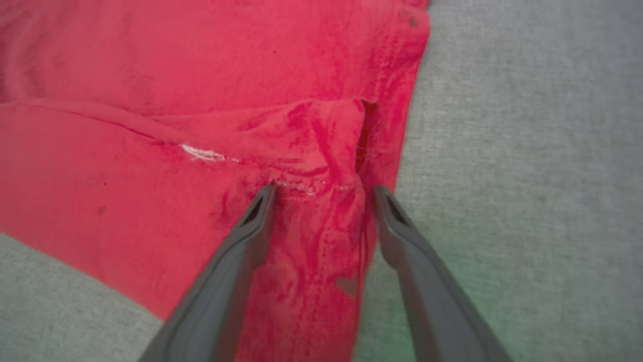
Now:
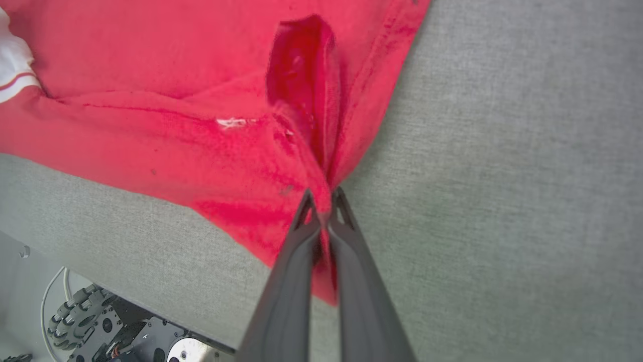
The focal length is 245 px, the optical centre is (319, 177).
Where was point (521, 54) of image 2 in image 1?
[524, 274]
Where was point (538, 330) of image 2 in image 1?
out of view
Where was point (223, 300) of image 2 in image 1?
out of view
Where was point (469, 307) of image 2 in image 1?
out of view
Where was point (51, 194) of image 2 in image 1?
out of view
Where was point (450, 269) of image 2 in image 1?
out of view
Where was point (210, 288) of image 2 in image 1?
out of view
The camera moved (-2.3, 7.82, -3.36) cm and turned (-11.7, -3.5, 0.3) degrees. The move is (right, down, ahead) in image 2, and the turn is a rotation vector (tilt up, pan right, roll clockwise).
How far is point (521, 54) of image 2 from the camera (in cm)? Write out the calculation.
Match in image 1: (524, 274)
Lens distortion: too large to triangulate
Depth ≈ 11.7 cm
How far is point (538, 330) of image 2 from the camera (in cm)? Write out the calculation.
Match in image 1: out of view, so can't triangulate
Depth ≈ 10.9 cm
